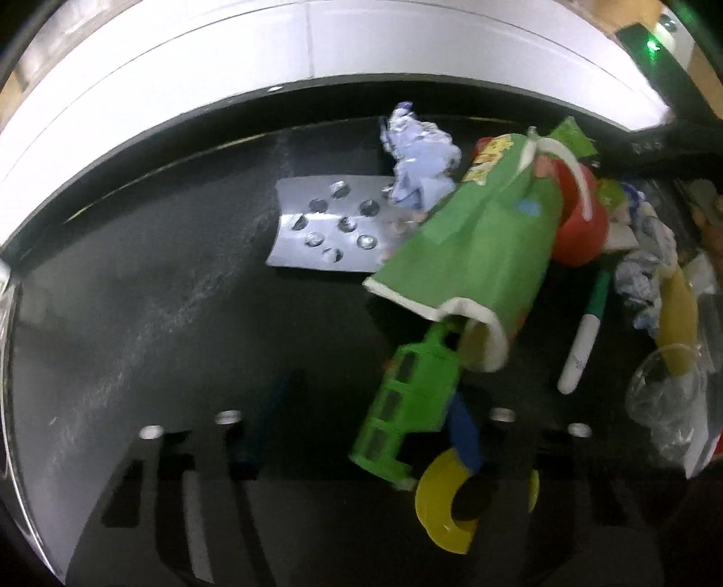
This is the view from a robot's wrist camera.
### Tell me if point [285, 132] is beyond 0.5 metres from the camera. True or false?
False.

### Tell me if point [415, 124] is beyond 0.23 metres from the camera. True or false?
False.

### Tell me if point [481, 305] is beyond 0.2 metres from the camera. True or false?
False.

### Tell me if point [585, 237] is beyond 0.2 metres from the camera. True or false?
False.

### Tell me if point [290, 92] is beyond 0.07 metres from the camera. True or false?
True.

